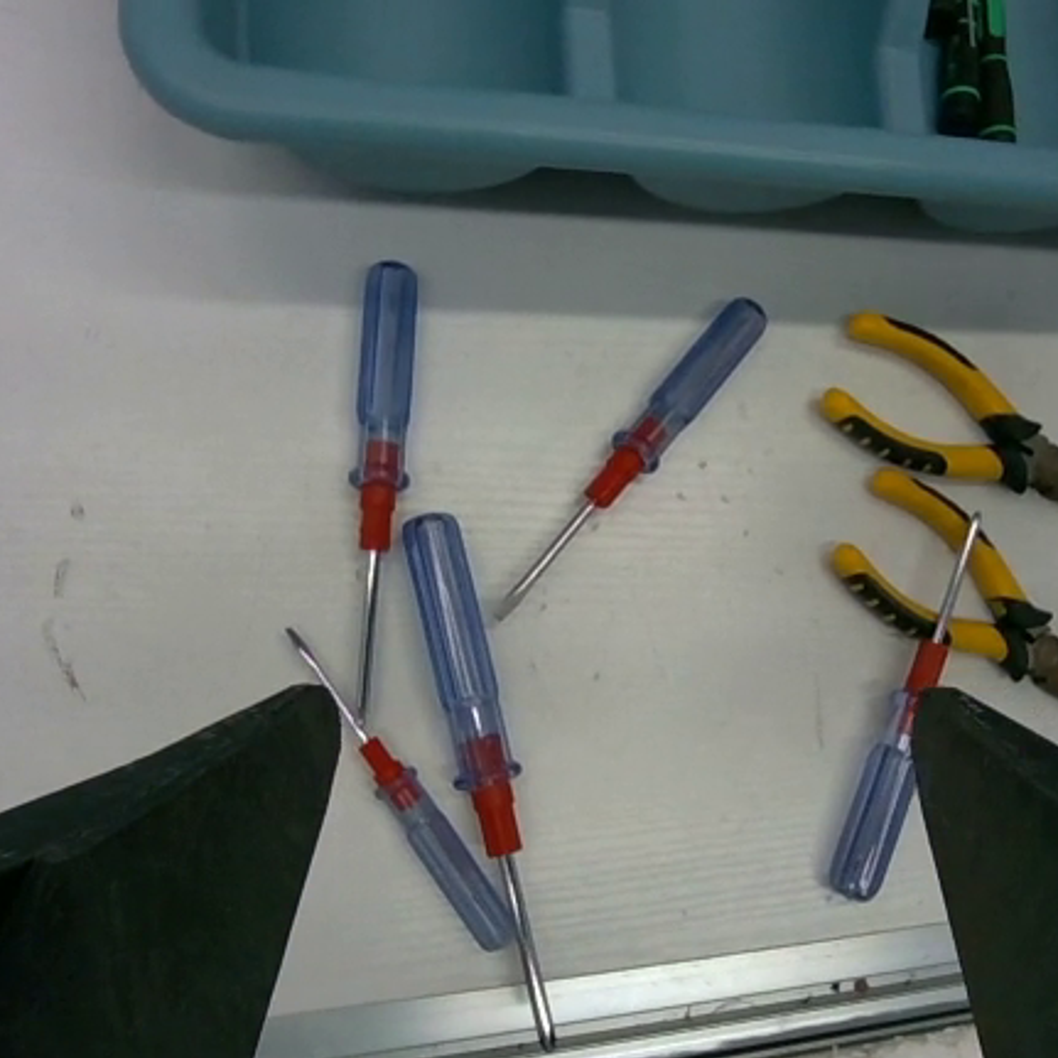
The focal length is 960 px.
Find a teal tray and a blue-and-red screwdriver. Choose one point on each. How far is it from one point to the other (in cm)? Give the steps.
Teal tray: at (425, 104), depth ~ 26.6 cm
Blue-and-red screwdriver: at (393, 283), depth ~ 33.3 cm
Difference across the image ~ 3.9 cm
Depth difference = 33.3 - 26.6 = 6.7 cm
Distance = sqrt(difference across the image**2 + depth difference**2) = sqrt(3.9**2 + 6.7**2) = 7.8 cm
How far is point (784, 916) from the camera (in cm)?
36.3
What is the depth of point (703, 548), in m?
0.370
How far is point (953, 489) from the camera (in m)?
0.402
